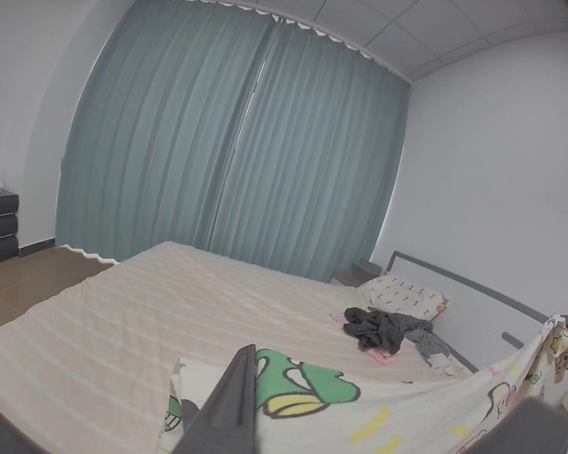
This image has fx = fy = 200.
Depth estimate for the spot at (205, 357), please. Use centimeters. No need to be exact. Answer in a sentence.
Answer: Its depth is about 45 cm.
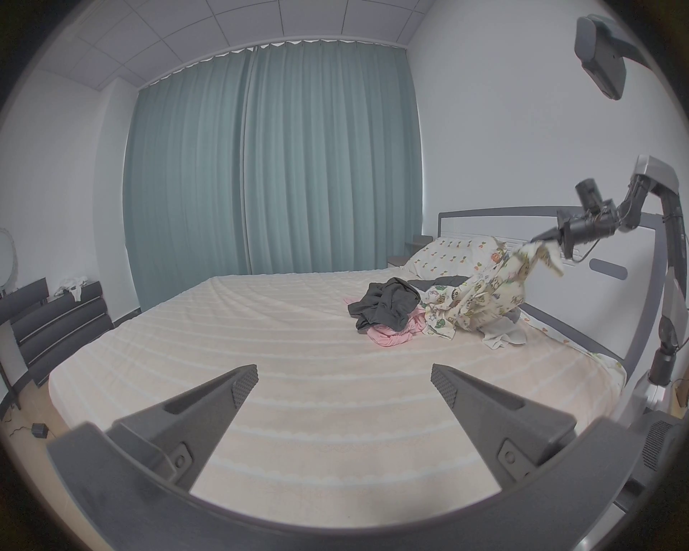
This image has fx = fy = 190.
Depth estimate for the spot at (336, 355), please. Use centimeters. No need to be exact. Answer in a sentence.
Answer: Its depth is about 50 cm.
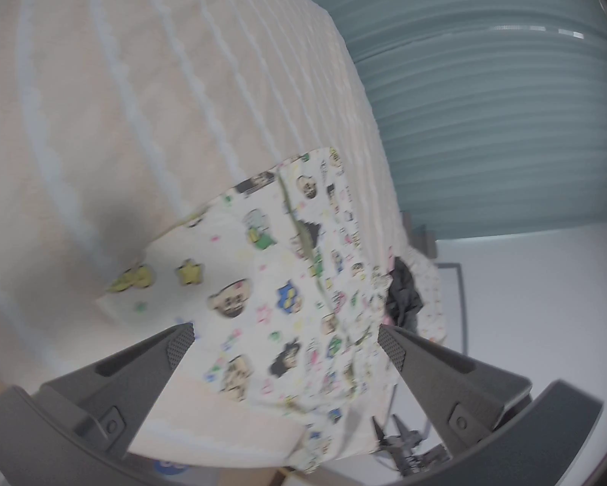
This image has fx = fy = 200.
Depth estimate for the spot at (184, 239), please. Use centimeters. No need to be exact. Answer in a sentence.
Answer: Its depth is about 14 cm.
